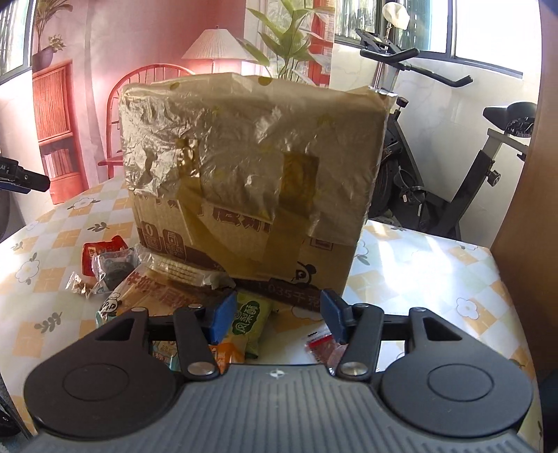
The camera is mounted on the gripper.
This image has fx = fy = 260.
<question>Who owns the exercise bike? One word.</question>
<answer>Unknown</answer>
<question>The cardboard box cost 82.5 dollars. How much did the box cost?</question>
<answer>The box cost 82.5 dollars.</answer>
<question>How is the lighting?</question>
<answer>Bright and clear</answer>
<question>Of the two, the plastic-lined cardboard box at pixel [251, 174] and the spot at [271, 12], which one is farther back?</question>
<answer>the spot at [271, 12]</answer>
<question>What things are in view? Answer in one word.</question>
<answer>Box, packets, lamp, plant, chair, exercise bike, table, gripper</answer>
